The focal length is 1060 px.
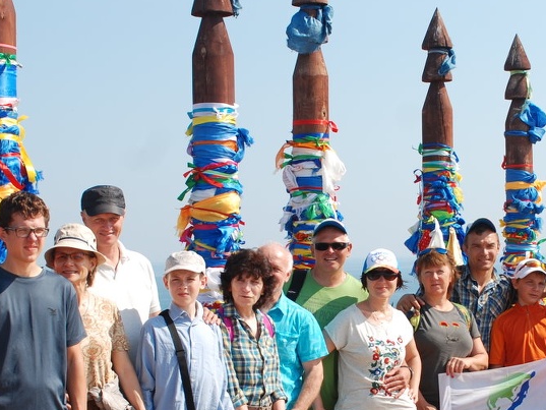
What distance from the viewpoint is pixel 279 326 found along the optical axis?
17.8ft

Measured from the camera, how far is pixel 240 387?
5.15m

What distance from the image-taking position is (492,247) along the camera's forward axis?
6477mm

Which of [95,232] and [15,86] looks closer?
[95,232]

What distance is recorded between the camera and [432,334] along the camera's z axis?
598 centimetres

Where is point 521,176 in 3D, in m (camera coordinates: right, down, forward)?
(2.71, -0.32, 11.39)

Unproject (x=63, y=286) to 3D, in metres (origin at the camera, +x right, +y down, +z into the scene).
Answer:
(-0.88, 0.35, 4.58)

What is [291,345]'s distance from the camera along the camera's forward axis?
5.42 m

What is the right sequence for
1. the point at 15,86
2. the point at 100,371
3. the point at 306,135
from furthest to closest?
the point at 306,135 → the point at 15,86 → the point at 100,371

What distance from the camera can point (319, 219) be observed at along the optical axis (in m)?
7.71

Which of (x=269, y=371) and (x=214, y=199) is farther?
(x=214, y=199)

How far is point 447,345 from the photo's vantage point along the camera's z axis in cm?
599

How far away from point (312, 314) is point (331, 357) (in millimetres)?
263

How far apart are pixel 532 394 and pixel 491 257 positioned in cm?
90

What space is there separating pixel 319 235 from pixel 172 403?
1.44 metres

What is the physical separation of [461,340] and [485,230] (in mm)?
791

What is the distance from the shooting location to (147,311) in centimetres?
530

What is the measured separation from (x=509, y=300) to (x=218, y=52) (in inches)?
99.3

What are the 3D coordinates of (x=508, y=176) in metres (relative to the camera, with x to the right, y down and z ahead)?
(2.60, -0.32, 11.49)

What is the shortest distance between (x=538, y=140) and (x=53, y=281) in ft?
26.0

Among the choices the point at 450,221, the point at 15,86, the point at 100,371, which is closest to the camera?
the point at 100,371

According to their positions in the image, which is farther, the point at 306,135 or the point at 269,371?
the point at 306,135

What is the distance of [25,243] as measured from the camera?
448cm
